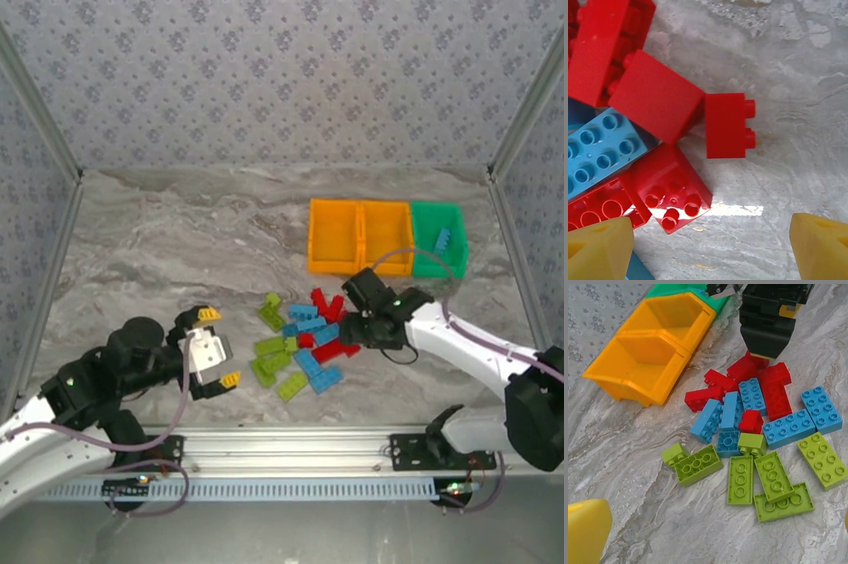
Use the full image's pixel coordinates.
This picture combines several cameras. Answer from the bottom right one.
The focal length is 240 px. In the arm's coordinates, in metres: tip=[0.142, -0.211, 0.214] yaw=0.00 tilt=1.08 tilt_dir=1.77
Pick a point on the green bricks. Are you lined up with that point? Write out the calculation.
Green bricks: pixel (769, 484)
Where the gripper would land if lowered vertically: (795, 557)
Gap right in the picture: about -0.016 m
Gap up in the picture: about 0.077 m
Picture right, in the arm's axes = (cos(yaw), sin(yaw)) = (cos(0.00), sin(0.00)) = (1.000, 0.000)
Picture up, in the arm's axes = (-sin(yaw), cos(yaw)) = (0.000, 1.000)
Move = gap right * picture right + gap up * picture up = -0.016 * (1.000, 0.000) + 0.077 * (0.000, 1.000) = (-0.016, 0.077) m
Target = tip + move = (0.142, -0.211) + (-0.016, 0.077) = (0.126, -0.134) m
Distance to move = sqrt((-0.016)^2 + 0.077^2) = 0.079 m
Lined up (within 0.02 m)? 0.079 >= 0.02, so no
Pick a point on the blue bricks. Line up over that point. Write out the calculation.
Blue bricks: pixel (793, 427)
Where the gripper would land if lowered vertically: (795, 557)
Gap right in the picture: about 0.024 m
Gap up in the picture: about 0.147 m
Picture right, in the arm's axes = (cos(yaw), sin(yaw)) = (cos(0.00), sin(0.00)) = (1.000, 0.000)
Picture up, in the arm's axes = (-sin(yaw), cos(yaw)) = (0.000, 1.000)
Move = gap right * picture right + gap up * picture up = 0.024 * (1.000, 0.000) + 0.147 * (0.000, 1.000) = (0.024, 0.147) m
Target = tip + move = (0.142, -0.211) + (0.024, 0.147) = (0.166, -0.064) m
Distance to move = sqrt(0.024^2 + 0.147^2) = 0.149 m
Lined up to begin with (within 0.02 m)? 0.149 >= 0.02, so no
